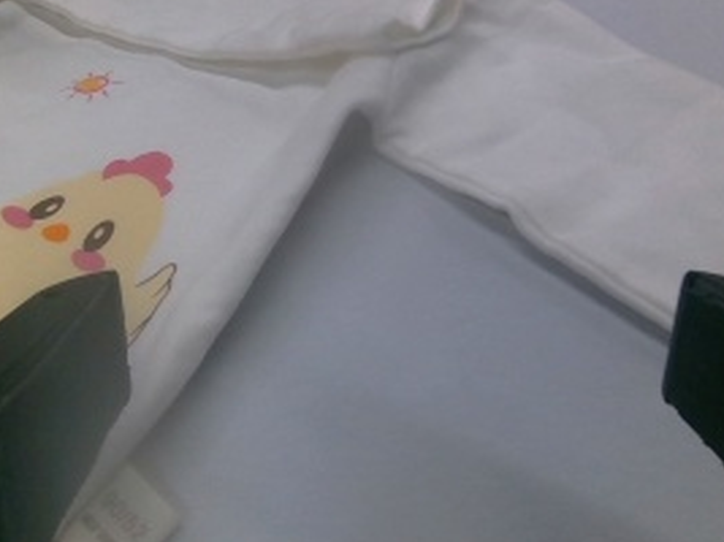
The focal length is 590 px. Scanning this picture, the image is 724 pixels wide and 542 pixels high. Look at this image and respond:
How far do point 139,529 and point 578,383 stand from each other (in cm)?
11.2

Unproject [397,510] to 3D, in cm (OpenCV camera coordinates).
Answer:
(0.8, 5.5, 13.7)

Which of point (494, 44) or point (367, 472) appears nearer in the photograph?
point (367, 472)

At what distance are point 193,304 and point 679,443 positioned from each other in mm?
125

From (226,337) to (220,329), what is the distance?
0.013 metres

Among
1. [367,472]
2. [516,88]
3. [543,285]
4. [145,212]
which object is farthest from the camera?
[516,88]

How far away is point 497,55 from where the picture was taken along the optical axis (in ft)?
0.794

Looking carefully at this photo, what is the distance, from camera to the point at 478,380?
15.5cm

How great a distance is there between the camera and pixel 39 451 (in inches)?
2.59

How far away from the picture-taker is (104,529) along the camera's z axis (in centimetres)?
13.3

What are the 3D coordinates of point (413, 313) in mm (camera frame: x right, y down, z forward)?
(15, 12, 170)

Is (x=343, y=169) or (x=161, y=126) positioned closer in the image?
(x=343, y=169)

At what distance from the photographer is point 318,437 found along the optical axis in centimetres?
15.0

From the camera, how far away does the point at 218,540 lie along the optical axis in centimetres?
13.6

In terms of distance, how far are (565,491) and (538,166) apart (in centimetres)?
10.6

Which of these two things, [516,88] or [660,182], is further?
[516,88]

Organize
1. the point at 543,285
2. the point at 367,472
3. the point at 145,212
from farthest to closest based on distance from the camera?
1. the point at 145,212
2. the point at 543,285
3. the point at 367,472

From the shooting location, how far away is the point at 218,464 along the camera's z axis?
0.148m

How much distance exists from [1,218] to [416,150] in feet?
0.506

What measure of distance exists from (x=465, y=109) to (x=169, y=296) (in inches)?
4.97

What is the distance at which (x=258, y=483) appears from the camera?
0.471ft

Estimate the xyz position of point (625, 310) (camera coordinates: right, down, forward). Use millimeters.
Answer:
(72, 11, 164)

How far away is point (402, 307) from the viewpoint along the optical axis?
0.171 metres
